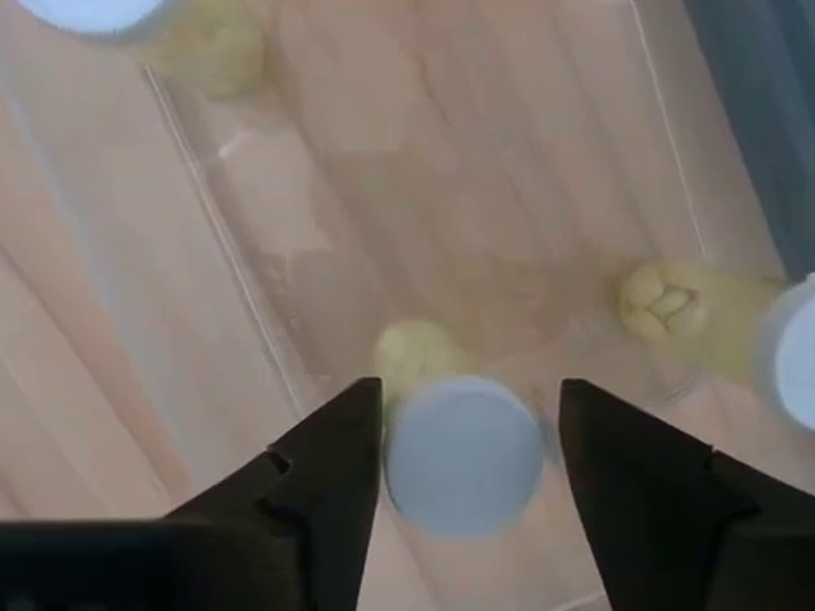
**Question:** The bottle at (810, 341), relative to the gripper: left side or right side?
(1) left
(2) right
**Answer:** (2) right

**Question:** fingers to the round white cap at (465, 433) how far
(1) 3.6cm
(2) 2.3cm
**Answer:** (2) 2.3cm

